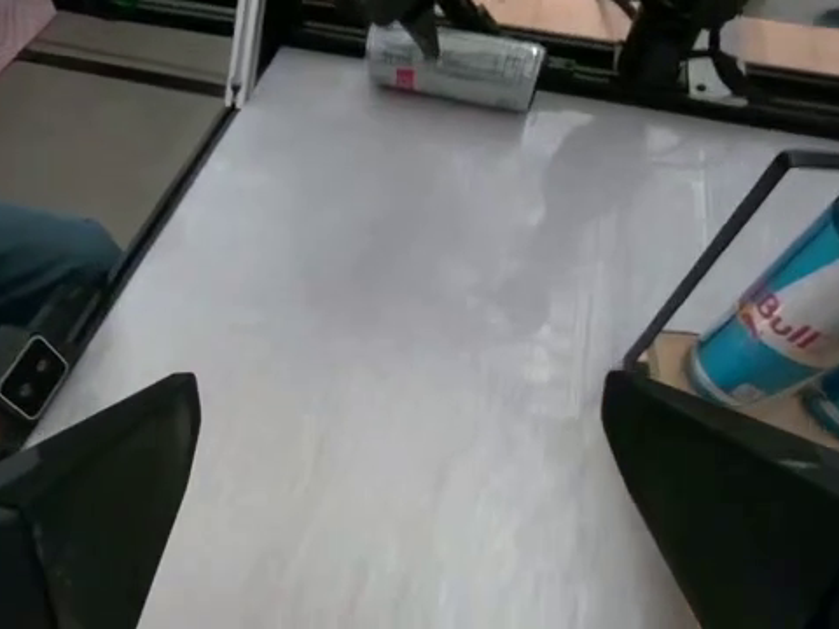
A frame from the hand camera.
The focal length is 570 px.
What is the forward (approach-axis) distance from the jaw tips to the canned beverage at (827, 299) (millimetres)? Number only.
125
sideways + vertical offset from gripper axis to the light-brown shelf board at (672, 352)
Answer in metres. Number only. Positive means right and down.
[0.18, 0.08]
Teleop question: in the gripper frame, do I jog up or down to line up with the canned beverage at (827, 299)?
down
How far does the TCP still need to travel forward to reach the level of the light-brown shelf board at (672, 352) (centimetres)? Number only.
21
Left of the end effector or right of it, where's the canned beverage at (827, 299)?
right
